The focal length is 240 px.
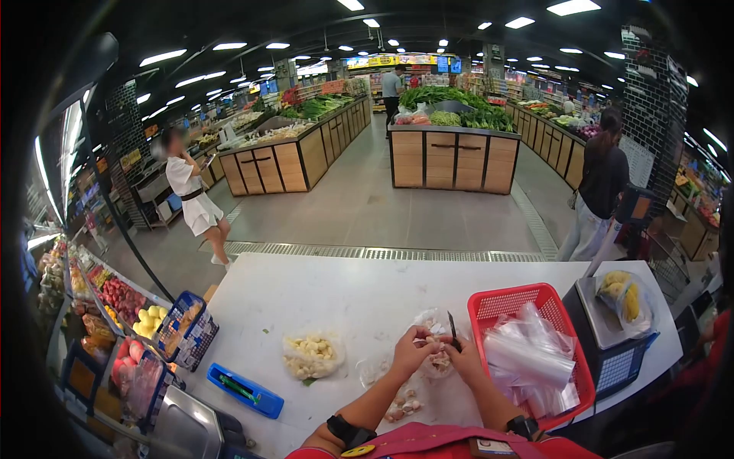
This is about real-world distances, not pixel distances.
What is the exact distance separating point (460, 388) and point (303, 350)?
43.3 centimetres

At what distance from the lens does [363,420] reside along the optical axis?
31.6 cm

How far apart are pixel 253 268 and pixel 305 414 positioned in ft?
2.060

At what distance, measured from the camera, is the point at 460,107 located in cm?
258.6

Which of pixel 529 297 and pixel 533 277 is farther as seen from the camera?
pixel 533 277

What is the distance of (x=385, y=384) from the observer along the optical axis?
0.344m

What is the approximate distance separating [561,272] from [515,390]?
0.563 metres

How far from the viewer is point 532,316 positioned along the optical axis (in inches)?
22.18

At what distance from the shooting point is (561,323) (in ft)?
1.612

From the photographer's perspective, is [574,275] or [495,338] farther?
[574,275]

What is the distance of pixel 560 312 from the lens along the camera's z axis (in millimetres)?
504

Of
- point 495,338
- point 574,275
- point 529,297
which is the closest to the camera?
point 495,338

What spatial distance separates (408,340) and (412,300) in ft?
0.998

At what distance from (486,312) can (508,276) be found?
0.262m

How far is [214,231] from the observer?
1680 mm

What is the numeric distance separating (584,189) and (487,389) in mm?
1555

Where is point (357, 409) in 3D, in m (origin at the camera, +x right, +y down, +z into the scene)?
(-0.041, 0.285, 0.329)

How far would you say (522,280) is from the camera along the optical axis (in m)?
0.760

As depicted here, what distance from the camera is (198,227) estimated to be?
1.456 meters

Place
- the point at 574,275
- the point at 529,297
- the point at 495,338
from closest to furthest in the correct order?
the point at 495,338 → the point at 529,297 → the point at 574,275

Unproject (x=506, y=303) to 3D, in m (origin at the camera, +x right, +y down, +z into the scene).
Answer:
(0.374, 0.182, 0.620)

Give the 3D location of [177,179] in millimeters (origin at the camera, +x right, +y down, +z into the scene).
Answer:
(-1502, -468, 1195)
